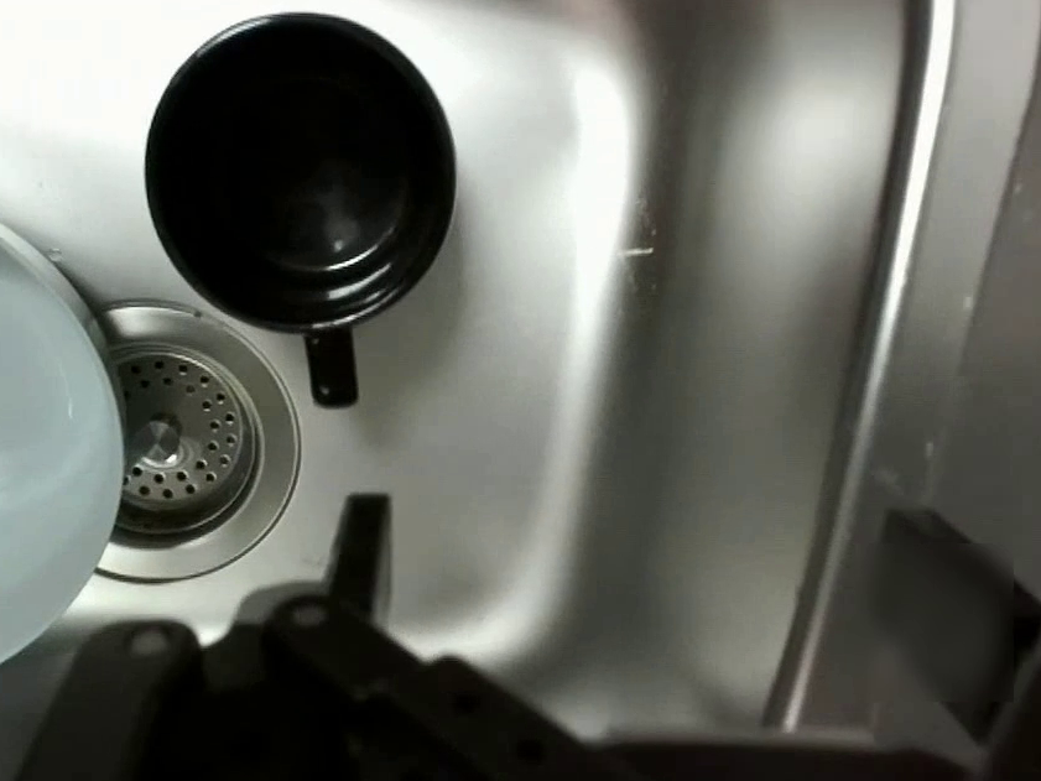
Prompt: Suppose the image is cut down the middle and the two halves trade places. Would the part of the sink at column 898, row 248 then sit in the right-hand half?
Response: no

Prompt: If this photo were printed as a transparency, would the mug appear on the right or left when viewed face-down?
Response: right

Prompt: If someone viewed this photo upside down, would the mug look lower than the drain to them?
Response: yes

